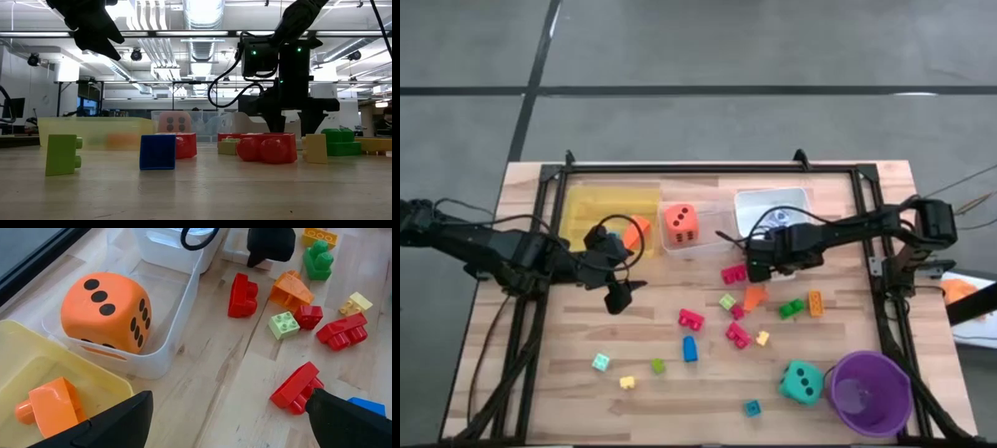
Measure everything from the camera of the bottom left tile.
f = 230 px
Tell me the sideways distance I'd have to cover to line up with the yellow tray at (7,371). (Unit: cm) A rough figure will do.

Around 27 centimeters to the left.

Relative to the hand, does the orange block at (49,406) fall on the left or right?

That's left.

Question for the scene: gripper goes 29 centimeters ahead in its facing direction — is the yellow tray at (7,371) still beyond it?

no

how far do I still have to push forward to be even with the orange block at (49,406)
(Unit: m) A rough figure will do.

Approximately 0.12 meters.

